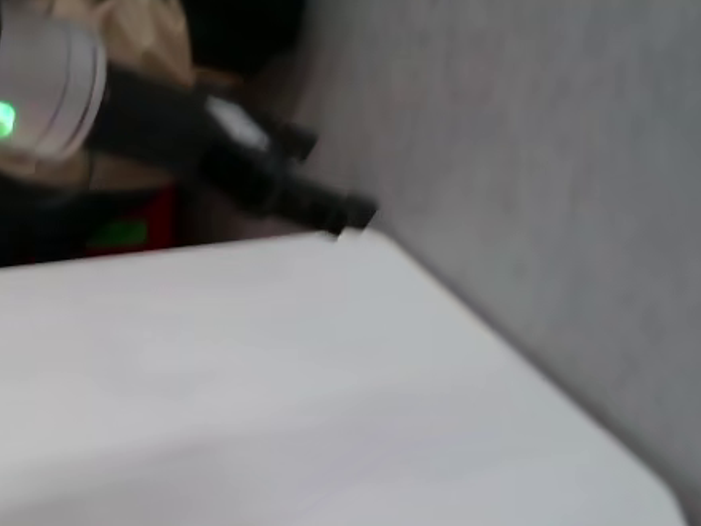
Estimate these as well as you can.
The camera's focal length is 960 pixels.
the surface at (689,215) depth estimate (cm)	65.2
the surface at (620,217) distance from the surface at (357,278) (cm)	24.5
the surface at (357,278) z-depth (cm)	85.0
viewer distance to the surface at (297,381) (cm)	70.0
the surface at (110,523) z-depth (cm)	55.2
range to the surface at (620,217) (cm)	70.6
